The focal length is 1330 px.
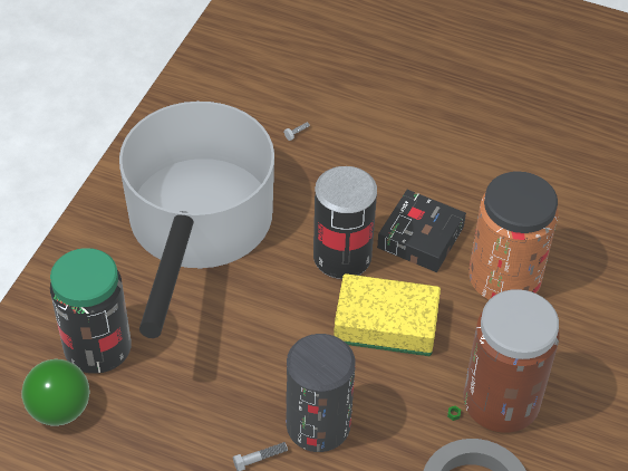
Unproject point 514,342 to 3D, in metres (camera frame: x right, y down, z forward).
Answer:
(0.190, 0.101, 1.259)

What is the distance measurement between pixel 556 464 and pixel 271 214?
0.432 m

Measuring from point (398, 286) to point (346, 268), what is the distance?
0.067 metres

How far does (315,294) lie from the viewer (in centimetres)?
147.6

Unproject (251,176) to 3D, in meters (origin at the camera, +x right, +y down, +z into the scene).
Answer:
(-0.074, -0.069, 1.578)

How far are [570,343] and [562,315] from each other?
0.037 metres

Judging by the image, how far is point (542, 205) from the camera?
1.380 meters

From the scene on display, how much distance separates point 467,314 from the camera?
1.462 m

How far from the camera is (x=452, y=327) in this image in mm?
1450

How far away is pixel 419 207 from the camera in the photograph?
1522mm

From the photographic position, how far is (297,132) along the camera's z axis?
1.622m

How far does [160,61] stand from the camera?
283.6 cm

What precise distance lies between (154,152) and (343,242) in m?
0.268

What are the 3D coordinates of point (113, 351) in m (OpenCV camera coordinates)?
(-0.207, 0.119, 1.380)

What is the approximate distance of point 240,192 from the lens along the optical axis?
156.2cm

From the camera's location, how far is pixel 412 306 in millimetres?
1422

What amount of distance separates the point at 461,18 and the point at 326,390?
27.34 inches

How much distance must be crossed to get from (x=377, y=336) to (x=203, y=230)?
0.220m
